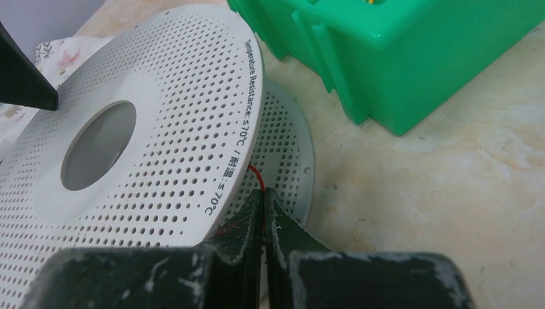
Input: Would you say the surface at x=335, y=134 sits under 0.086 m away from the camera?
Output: nope
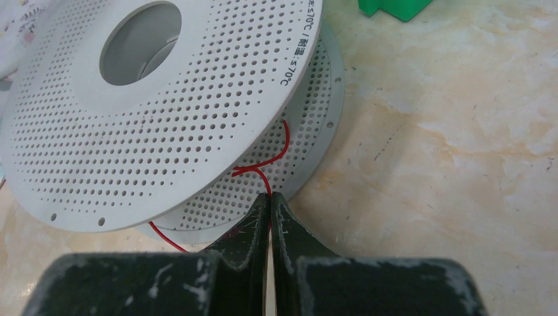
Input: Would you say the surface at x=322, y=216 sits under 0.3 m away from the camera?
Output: yep
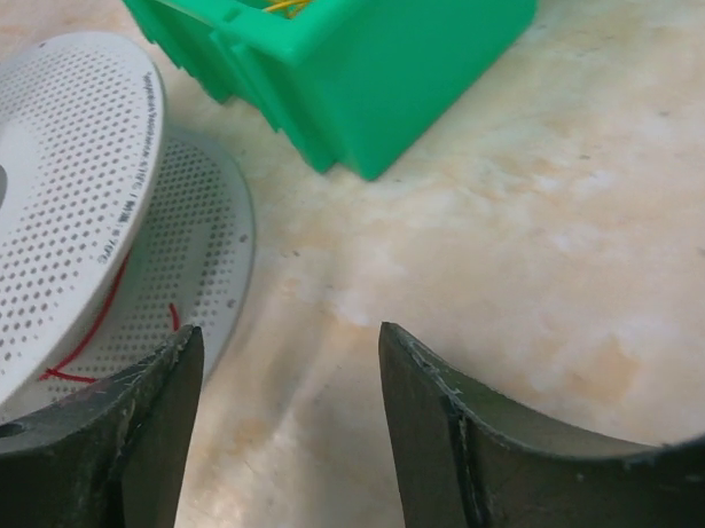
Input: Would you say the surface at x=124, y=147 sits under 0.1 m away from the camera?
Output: nope
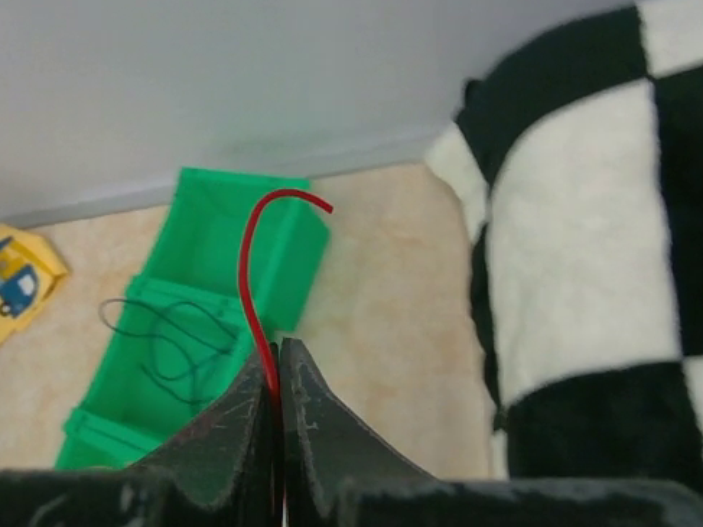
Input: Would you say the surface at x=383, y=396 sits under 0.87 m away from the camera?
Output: yep
